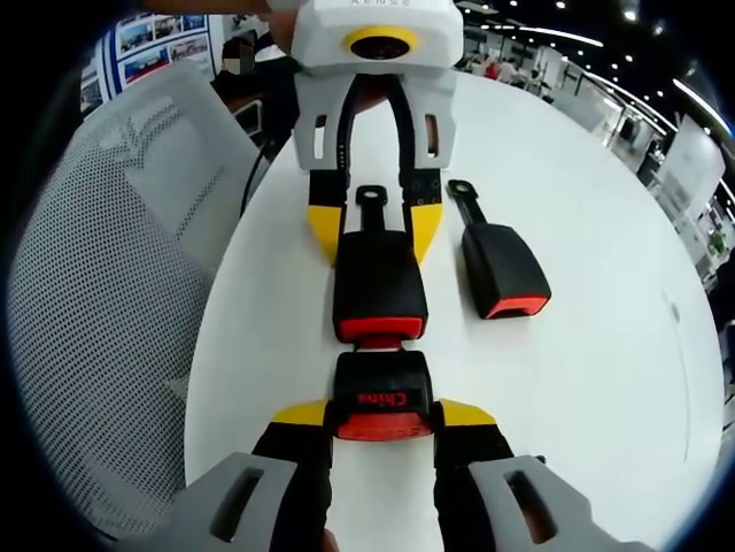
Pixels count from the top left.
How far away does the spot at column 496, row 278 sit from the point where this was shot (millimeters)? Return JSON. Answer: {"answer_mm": 143}
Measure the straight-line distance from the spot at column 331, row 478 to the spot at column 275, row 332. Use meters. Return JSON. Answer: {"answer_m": 0.101}
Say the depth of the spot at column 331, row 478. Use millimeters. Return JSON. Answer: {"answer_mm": 106}
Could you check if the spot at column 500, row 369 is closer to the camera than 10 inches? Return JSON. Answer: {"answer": true}
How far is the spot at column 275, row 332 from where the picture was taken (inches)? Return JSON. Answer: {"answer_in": 6.0}
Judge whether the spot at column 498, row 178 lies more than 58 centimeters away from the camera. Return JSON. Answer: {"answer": false}
